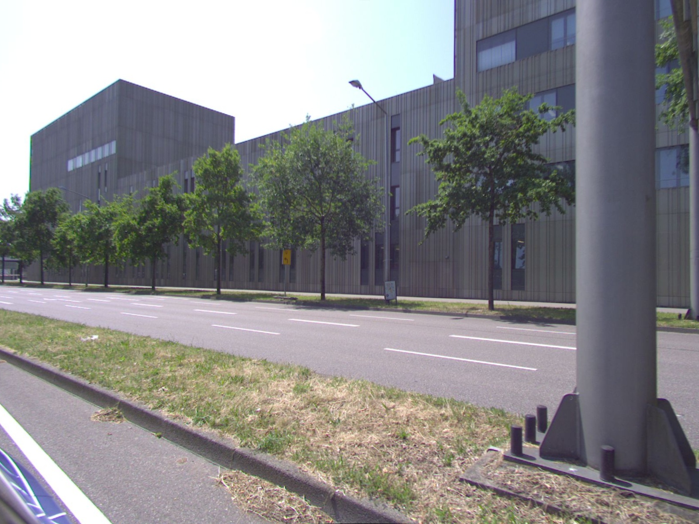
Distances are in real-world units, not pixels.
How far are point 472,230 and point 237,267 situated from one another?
23.7 m

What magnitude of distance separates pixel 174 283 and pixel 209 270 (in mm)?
7192

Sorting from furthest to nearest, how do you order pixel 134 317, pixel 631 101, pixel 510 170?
pixel 510 170
pixel 134 317
pixel 631 101

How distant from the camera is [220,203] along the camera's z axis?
29.7 meters

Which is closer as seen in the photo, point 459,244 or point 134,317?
point 134,317

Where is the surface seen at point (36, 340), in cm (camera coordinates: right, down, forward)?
(-580, 141, 835)

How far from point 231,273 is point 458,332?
110ft

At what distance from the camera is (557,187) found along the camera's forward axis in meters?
15.9

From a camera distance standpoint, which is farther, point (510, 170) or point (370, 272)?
point (370, 272)

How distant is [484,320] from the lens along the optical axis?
608 inches

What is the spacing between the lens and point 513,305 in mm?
20644

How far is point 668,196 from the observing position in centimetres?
1941

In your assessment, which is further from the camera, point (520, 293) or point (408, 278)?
point (408, 278)

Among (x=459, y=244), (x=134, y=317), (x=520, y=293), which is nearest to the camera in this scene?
(x=134, y=317)

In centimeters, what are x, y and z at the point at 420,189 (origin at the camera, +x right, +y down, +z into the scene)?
(465, -462, 2828)

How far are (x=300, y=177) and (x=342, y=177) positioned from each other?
375 cm

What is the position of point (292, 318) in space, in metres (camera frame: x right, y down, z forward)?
(-1.97, 1.92, 15.22)

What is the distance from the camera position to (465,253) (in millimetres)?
26055

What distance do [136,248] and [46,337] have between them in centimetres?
3103

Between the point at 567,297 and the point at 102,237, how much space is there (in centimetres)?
4167

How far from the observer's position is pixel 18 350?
742cm

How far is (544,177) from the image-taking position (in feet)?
55.2

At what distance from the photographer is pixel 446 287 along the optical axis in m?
26.8
